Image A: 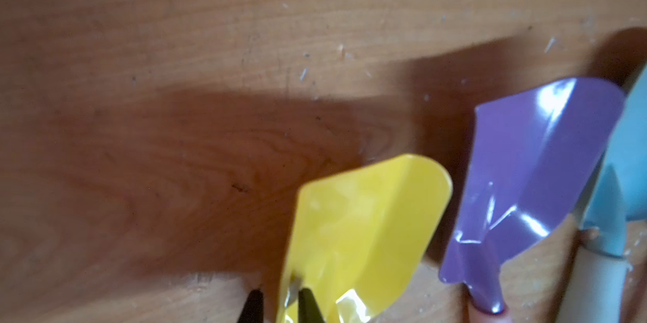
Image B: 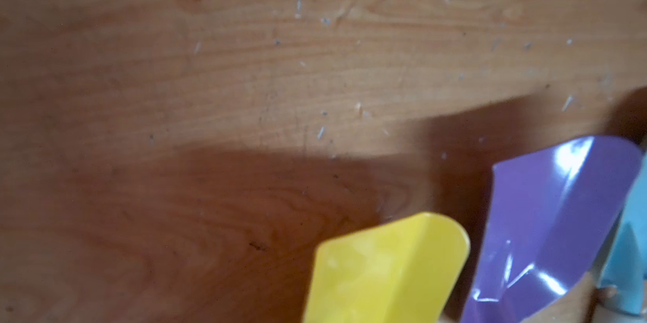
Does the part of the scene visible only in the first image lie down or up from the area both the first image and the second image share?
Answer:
down
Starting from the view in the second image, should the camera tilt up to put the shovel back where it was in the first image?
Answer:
no
